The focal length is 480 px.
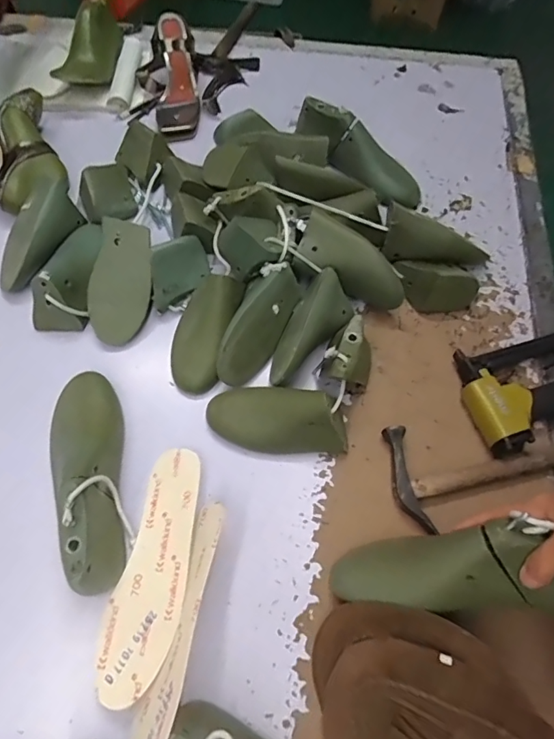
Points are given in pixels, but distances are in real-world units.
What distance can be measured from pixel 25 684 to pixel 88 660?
2.55 inches

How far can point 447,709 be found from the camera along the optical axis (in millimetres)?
416

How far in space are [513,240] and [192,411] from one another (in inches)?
22.36

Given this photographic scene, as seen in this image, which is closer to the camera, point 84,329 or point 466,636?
point 466,636

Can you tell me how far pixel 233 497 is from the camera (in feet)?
1.876

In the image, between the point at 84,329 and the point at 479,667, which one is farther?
the point at 84,329

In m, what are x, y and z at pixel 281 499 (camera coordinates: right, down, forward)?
(0.006, 0.155, 0.573)

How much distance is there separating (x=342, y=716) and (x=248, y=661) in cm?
10.6

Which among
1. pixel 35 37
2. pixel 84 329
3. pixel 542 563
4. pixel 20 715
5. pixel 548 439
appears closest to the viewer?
pixel 542 563

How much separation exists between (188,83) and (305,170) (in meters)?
0.339

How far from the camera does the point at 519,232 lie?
2.537ft

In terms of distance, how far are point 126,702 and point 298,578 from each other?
204mm

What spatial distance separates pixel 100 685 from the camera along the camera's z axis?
47.1 cm

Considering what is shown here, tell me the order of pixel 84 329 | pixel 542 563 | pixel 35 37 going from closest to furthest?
pixel 542 563, pixel 84 329, pixel 35 37

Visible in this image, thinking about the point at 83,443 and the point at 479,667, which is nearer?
the point at 479,667

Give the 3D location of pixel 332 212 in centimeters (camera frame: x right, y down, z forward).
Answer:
(8.2, -23.3, 71.4)

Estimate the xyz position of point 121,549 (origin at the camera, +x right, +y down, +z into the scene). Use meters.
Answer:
(-0.172, 0.200, 0.532)

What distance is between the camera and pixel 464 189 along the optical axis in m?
0.808

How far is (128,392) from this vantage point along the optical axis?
67.2 cm

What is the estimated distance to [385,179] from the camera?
0.791 m

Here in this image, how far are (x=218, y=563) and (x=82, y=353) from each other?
0.333 metres

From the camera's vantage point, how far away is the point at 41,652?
0.509m

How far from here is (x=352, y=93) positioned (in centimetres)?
98.6
